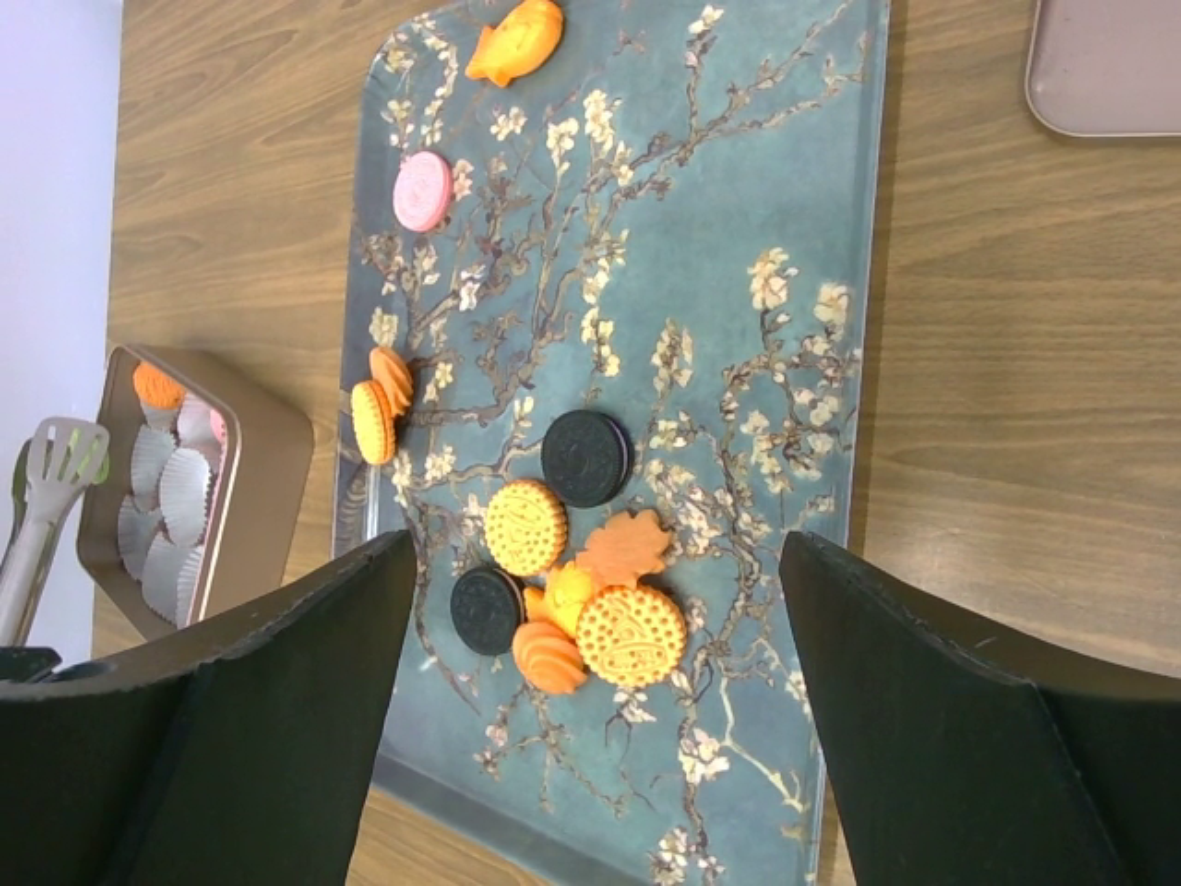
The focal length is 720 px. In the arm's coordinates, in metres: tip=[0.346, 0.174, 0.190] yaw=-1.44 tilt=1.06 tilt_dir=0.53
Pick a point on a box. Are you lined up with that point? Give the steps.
Box: at (268, 490)
Going straight down, the gripper lands at: (835, 506)
Gap right in the picture: about -0.359 m
Gap up in the picture: about 0.006 m
Picture right, in the arm's axes = (cos(yaw), sin(yaw)) = (cos(-1.44), sin(-1.44)) = (0.130, -0.991)
Picture up, in the arm's axes = (-sin(yaw), cos(yaw)) = (0.991, 0.130)
Move = gap right * picture right + gap up * picture up = -0.359 * (0.130, -0.991) + 0.006 * (0.991, 0.130) = (-0.041, 0.357) m
Target = tip + move = (0.346, 0.174) + (-0.041, 0.357) = (0.305, 0.531) m
Distance to move = sqrt((-0.041)^2 + 0.357^2) = 0.359 m
Lined up (within 0.02 m)? 0.359 >= 0.02, so no
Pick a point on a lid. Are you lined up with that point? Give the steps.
Lid: at (1117, 65)
Going straight down, the gripper lands at: (835, 506)
Gap right in the picture: about 0.096 m
Gap up in the picture: about 0.147 m
Picture right, in the arm's axes = (cos(yaw), sin(yaw)) = (cos(-1.44), sin(-1.44)) = (0.130, -0.991)
Picture up, in the arm's axes = (-sin(yaw), cos(yaw)) = (0.991, 0.130)
Move = gap right * picture right + gap up * picture up = 0.096 * (0.130, -0.991) + 0.147 * (0.991, 0.130) = (0.158, -0.076) m
Target = tip + move = (0.346, 0.174) + (0.158, -0.076) = (0.504, 0.098) m
Distance to move = sqrt(0.158^2 + (-0.076)^2) = 0.175 m
Lined up (within 0.02 m)? 0.175 >= 0.02, so no
